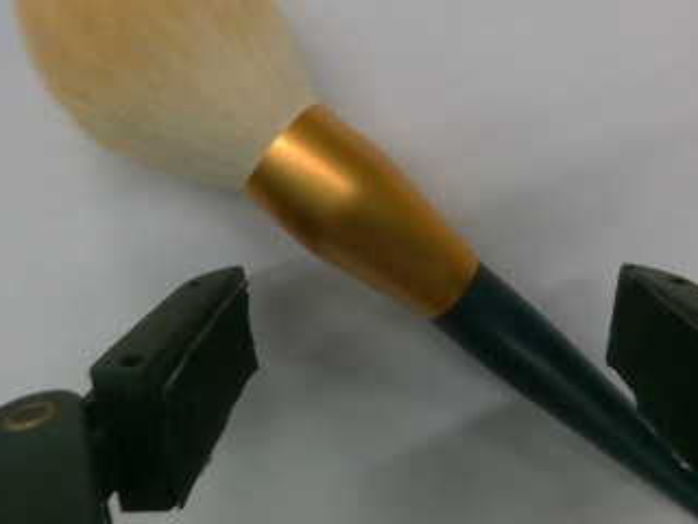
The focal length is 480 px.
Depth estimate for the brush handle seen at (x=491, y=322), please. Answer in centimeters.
9.7 cm.
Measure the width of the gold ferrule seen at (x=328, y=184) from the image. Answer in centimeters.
2.1 cm.
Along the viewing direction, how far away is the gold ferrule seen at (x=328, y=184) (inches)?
3.3 in.
